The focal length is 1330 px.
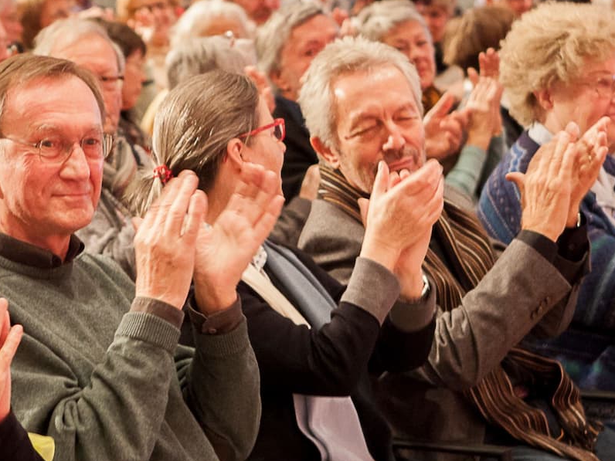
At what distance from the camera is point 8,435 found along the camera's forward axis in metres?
1.78

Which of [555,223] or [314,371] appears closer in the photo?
[314,371]

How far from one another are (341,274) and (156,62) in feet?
11.2

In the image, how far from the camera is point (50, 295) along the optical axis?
81.3 inches

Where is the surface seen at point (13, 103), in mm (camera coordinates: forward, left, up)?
(2113, 470, 204)

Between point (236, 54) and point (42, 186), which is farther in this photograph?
point (236, 54)

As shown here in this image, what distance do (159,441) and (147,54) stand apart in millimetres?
4044

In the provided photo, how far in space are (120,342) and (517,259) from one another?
3.35 ft

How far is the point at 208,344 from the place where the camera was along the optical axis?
6.83ft

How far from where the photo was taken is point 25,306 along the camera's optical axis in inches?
79.2

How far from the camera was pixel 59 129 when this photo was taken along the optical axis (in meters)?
2.11

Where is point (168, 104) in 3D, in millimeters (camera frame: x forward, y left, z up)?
(2438, 256, 231)

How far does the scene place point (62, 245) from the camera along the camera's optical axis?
7.04 ft

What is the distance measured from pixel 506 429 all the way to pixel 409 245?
1.93ft

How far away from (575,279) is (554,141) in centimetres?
29

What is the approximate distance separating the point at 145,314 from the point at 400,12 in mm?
3036

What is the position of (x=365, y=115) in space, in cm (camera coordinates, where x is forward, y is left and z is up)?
(280, -12, 24)

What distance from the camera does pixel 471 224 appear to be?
2.97m

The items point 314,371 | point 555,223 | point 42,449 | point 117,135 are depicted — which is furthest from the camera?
point 117,135

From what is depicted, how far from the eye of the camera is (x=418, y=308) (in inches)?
97.6

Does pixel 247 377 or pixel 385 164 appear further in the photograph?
pixel 385 164

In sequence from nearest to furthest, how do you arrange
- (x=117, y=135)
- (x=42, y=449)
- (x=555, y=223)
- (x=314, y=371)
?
(x=42, y=449) → (x=314, y=371) → (x=555, y=223) → (x=117, y=135)

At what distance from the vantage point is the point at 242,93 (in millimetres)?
2412
